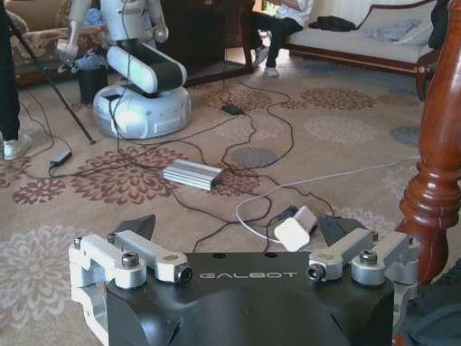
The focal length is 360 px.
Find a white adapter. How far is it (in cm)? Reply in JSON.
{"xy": [292, 232], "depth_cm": 121.0}
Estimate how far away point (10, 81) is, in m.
1.694
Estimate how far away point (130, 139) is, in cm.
207.2
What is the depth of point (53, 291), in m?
1.066
